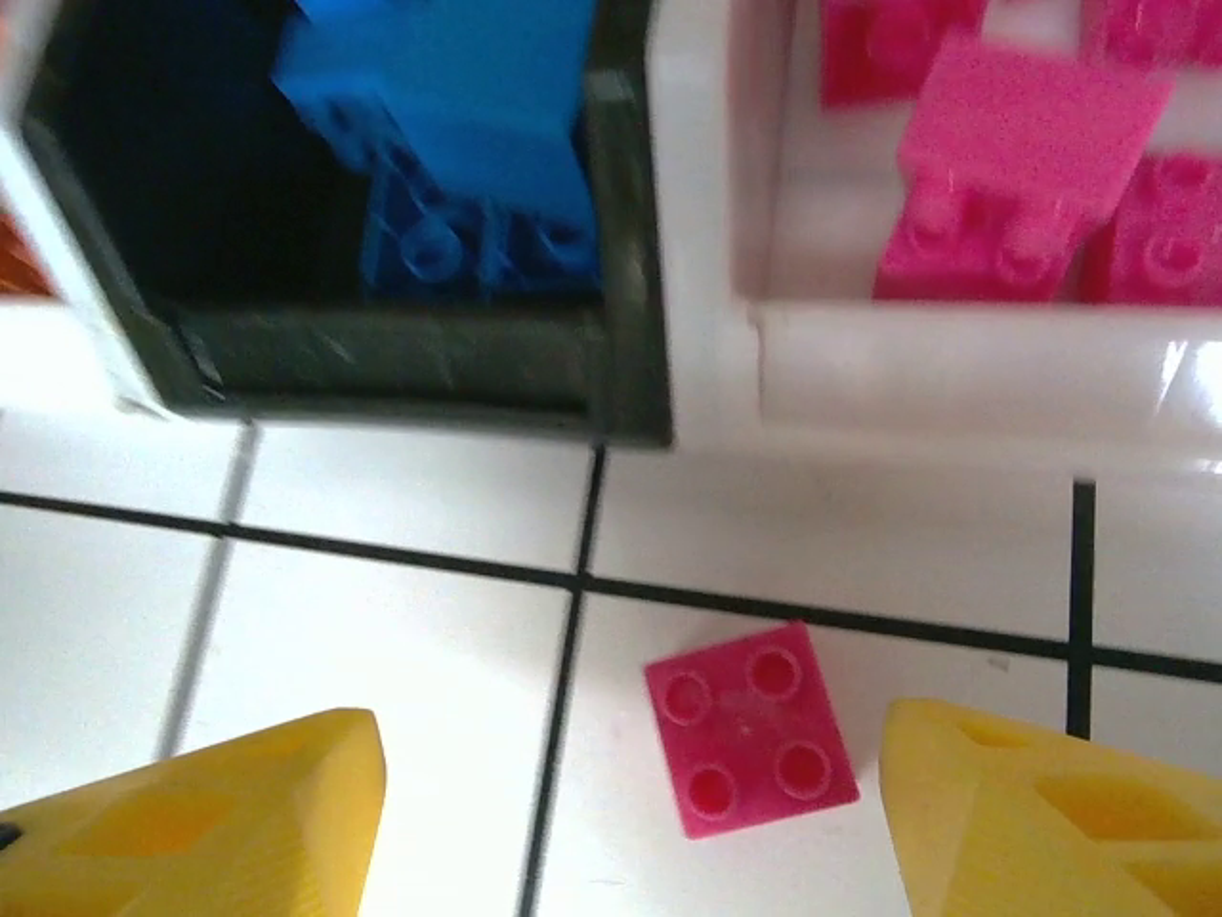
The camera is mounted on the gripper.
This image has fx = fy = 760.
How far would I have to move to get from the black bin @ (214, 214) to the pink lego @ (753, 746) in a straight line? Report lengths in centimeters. 16.6 centimeters
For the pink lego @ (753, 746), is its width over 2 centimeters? yep
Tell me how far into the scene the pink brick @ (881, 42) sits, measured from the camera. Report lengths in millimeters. 157 millimeters
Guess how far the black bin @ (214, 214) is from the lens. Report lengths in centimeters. 17.6 centimeters
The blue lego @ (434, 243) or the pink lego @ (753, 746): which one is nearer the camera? the pink lego
